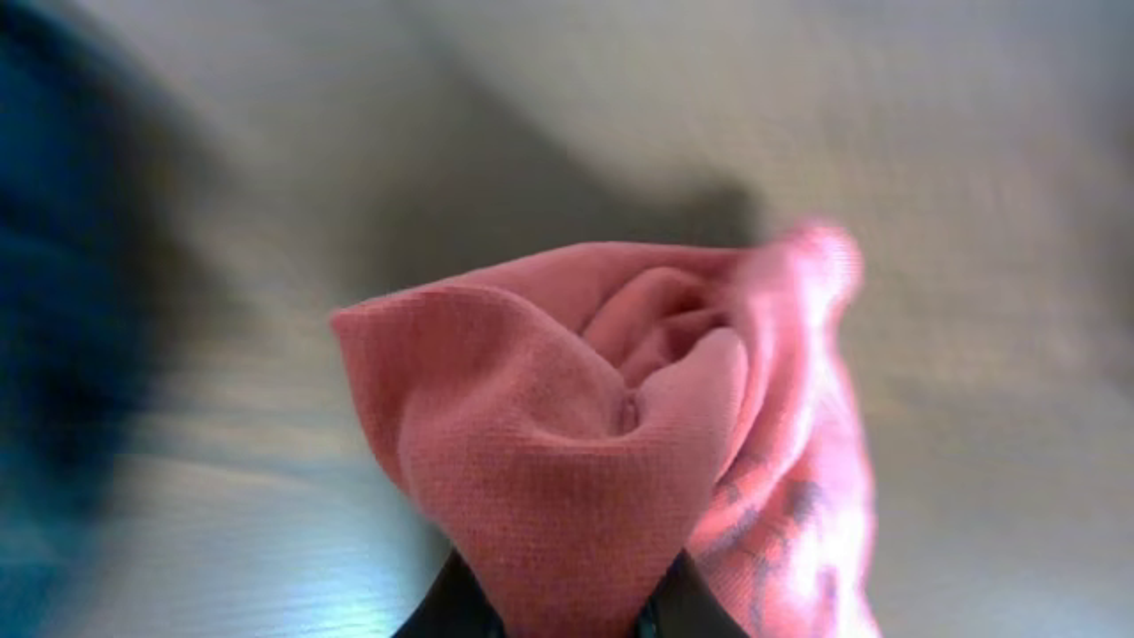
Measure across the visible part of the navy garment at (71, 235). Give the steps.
Actual size ≈ 19.5 cm
Edges: (71, 41), (71, 566)
Size in the image = 566 - 41 = 525 px
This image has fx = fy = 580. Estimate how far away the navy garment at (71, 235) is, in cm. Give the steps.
Depth = focal length × actual size / size in the image = 580 × 19.5 / 525 = 21.5 cm
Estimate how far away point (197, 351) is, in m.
0.215
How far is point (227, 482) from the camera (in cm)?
21.0
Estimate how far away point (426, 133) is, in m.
0.247
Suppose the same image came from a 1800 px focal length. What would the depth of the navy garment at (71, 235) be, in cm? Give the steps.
Depth = focal length × actual size / size in the image = 1800 × 19.5 / 525 = 66.9 cm
